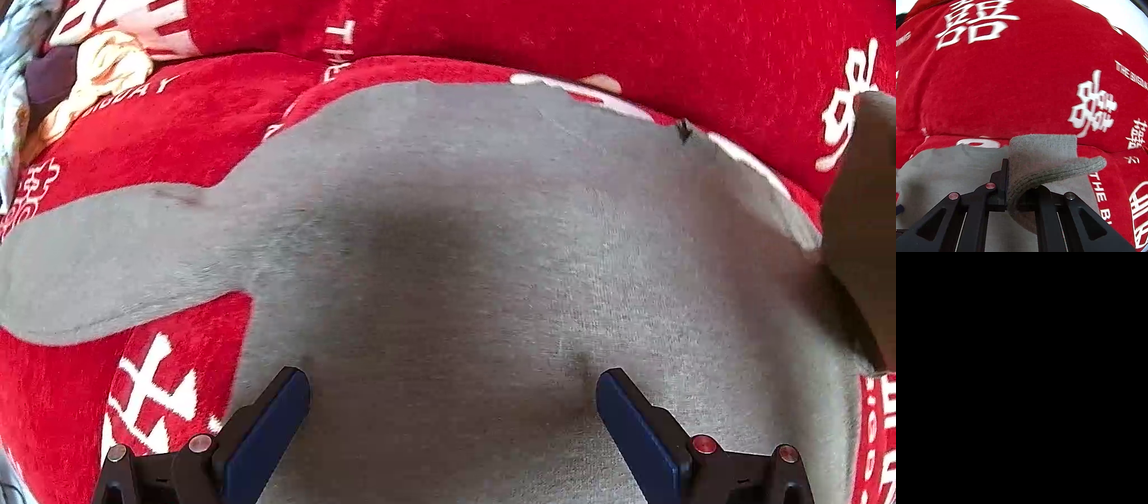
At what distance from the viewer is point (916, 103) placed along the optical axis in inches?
11.07

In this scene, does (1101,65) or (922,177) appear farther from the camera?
(1101,65)

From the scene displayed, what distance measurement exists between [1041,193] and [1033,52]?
0.289m

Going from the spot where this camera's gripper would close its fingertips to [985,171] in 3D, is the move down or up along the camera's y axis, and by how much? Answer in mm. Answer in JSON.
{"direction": "down", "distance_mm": 66}

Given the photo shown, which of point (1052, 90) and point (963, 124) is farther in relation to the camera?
point (963, 124)

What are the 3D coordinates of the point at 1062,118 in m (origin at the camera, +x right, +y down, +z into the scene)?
(0.110, -0.020, 0.312)

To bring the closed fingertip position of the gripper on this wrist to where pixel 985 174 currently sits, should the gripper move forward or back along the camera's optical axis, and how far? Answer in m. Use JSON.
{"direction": "forward", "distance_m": 0.130}

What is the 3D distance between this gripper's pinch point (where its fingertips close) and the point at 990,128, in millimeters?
219

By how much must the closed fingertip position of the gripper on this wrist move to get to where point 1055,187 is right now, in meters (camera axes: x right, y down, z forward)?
(0.091, 0.096, 0.116)

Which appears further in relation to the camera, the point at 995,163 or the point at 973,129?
the point at 973,129

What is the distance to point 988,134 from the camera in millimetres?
347

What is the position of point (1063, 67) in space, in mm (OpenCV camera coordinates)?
(108, -148, 265)

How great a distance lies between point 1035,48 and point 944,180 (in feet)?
1.262

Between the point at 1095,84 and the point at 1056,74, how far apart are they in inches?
5.10

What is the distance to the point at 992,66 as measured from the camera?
257mm

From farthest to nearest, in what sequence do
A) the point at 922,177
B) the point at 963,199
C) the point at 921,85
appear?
the point at 921,85 → the point at 922,177 → the point at 963,199

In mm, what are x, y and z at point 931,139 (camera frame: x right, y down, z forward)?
(-328, 47, 340)

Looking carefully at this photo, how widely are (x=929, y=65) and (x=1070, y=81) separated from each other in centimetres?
40.4

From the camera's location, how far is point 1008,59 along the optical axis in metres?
0.254

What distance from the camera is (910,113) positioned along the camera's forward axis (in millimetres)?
289

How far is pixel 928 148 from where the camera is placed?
0.995ft

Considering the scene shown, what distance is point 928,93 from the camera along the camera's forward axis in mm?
272

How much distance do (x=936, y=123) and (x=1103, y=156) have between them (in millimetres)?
607

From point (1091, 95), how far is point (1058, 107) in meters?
0.110

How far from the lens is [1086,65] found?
264mm

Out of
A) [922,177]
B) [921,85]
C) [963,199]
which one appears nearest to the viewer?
[963,199]

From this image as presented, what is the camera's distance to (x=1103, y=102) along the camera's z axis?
301 mm
